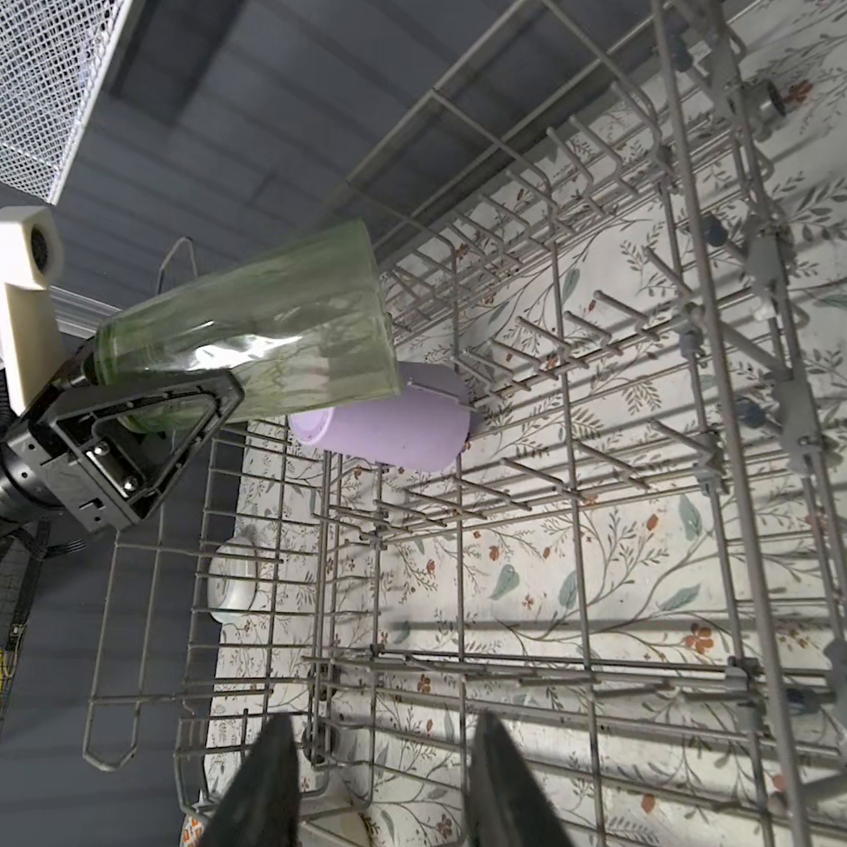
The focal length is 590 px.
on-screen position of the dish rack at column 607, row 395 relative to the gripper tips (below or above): above
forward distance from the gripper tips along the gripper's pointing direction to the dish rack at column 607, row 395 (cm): 31.9
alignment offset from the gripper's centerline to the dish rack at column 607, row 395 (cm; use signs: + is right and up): (16.7, -9.5)
